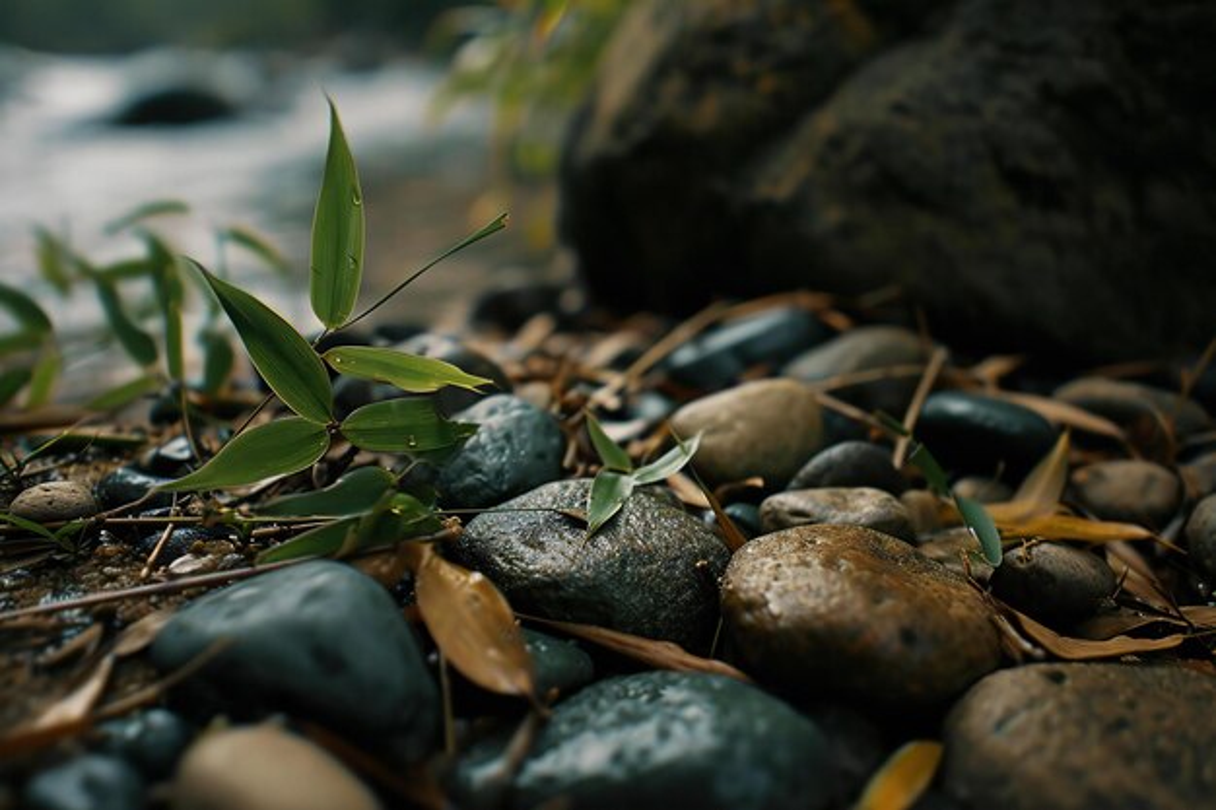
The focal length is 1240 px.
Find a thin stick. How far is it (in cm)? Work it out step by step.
Location: (917, 405)
Edges: (894, 465), (941, 348)
Span in the image = √((941 - 894)² + (465 - 348)²) = 126 px
True span ≈ 6.2 cm
Depth = focal length × true span / span in the image = 1240 × 6.2 / 126 = 61.0 cm
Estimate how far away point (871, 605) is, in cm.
38.5
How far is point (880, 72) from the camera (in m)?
0.730
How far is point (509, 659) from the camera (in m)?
0.383
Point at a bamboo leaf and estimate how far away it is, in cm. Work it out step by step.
Location: (337, 234)
Edges: (333, 101), (335, 327)
Span in the image = √((335 - 333)² + (327 - 101)²) = 226 px
True span ≈ 7.9 cm
Depth = focal length × true span / span in the image = 1240 × 7.9 / 226 = 43.3 cm
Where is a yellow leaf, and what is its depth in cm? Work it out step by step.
Location: (472, 626)
Edges: (418, 546), (531, 700)
Span in the image = √((531 - 418)² + (700 - 546)²) = 191 px
True span ≈ 6.0 cm
Depth = focal length × true span / span in the image = 1240 × 6.0 / 191 = 39.0 cm
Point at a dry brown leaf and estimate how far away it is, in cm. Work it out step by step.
Location: (643, 649)
Edges: (521, 614), (750, 678)
Span in the image = √((750 - 521)² + (678 - 614)²) = 238 px
True span ≈ 7.8 cm
Depth = focal length × true span / span in the image = 1240 × 7.8 / 238 = 40.6 cm
